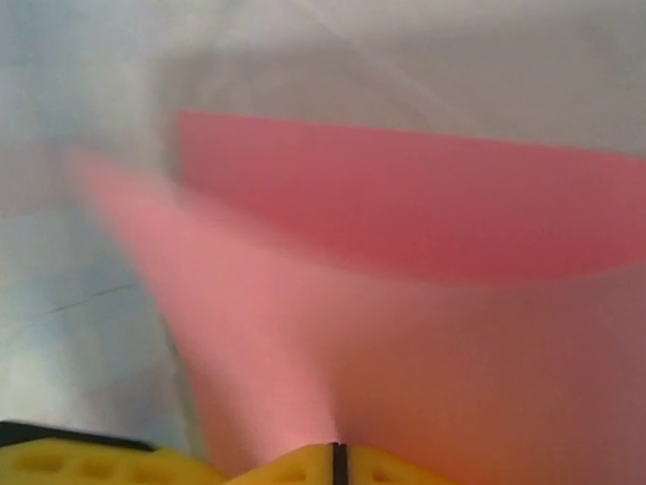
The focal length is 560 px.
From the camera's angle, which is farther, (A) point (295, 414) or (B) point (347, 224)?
(A) point (295, 414)

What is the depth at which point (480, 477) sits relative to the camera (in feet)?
0.254

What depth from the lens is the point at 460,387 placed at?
76 mm

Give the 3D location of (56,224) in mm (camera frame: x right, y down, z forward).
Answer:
(-75, -5, 159)

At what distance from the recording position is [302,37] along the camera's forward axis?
0.082 meters

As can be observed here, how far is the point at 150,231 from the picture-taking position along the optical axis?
12.5 centimetres

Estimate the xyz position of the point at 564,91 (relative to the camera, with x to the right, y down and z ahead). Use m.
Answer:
(0.026, -0.016, 0.059)

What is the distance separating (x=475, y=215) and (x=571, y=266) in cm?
1.3

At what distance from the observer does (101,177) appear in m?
0.133

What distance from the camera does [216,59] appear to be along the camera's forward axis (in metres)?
0.095

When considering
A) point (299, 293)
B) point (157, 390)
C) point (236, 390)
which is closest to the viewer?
point (299, 293)

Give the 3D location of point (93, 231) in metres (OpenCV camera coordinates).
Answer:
(-0.059, -0.003, 0.144)

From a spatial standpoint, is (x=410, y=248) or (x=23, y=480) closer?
(x=410, y=248)

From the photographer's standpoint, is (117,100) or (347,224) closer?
(347,224)

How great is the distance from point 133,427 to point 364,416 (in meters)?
0.095

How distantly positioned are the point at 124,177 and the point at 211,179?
3.2 centimetres

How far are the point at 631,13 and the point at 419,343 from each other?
4.7 centimetres

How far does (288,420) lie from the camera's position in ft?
0.356

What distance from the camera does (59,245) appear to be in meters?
0.161

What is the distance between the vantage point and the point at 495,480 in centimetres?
7.6

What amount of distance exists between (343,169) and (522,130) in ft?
0.091

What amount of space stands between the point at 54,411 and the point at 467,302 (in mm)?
186

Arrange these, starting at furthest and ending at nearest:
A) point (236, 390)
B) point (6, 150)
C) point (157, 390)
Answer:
point (6, 150)
point (157, 390)
point (236, 390)
